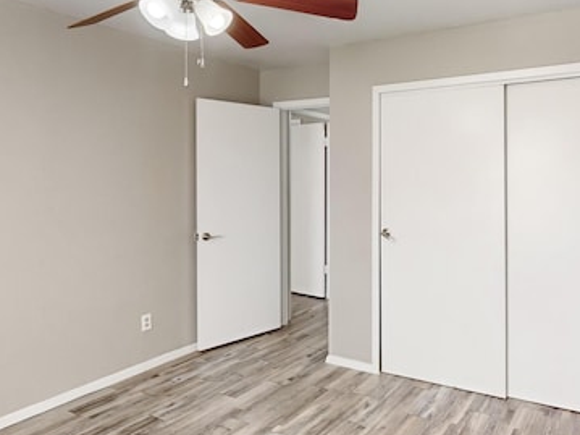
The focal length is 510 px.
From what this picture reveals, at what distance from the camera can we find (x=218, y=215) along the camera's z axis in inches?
161

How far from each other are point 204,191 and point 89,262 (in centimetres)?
102

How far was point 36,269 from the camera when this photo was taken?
3.06 m

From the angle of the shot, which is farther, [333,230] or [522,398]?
[333,230]

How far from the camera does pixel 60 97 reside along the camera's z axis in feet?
10.2

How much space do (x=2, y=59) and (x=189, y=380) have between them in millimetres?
2308

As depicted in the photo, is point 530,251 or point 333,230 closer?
point 530,251

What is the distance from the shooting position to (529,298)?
3.15 m

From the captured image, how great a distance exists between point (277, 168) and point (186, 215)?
0.95 meters

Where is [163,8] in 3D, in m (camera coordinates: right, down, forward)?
(-0.46, -0.76, 1.82)

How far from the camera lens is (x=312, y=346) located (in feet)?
14.0

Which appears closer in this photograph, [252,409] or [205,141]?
[252,409]

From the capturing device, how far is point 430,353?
3529mm

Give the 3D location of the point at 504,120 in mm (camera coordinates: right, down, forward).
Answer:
(1344, -608, 3122)

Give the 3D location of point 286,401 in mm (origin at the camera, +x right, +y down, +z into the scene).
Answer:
(-16, 1127, 3263)

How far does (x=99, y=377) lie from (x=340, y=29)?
9.05ft

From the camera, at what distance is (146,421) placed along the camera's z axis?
9.94ft

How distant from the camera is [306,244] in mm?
5983

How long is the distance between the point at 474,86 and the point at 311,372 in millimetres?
2249

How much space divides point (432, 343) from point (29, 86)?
3.00m

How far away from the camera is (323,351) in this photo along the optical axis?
4139mm
